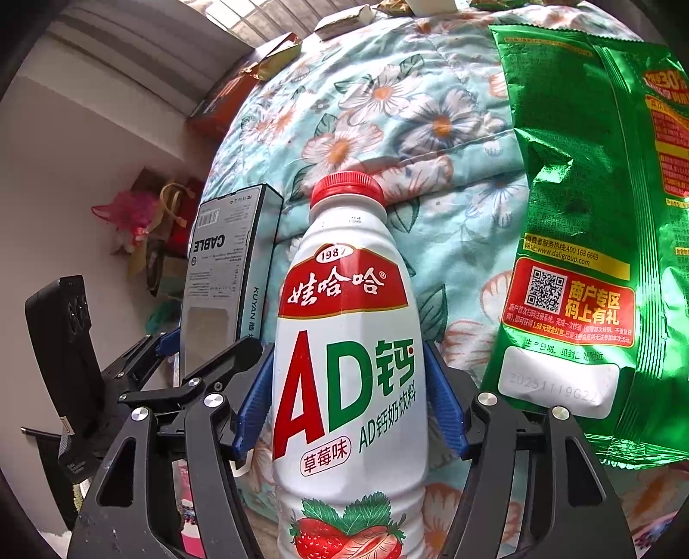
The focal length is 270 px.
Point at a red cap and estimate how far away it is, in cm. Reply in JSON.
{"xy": [345, 181], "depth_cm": 12.2}
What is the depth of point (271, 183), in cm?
19.2
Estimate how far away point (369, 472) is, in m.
0.06
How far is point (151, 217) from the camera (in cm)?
88.9
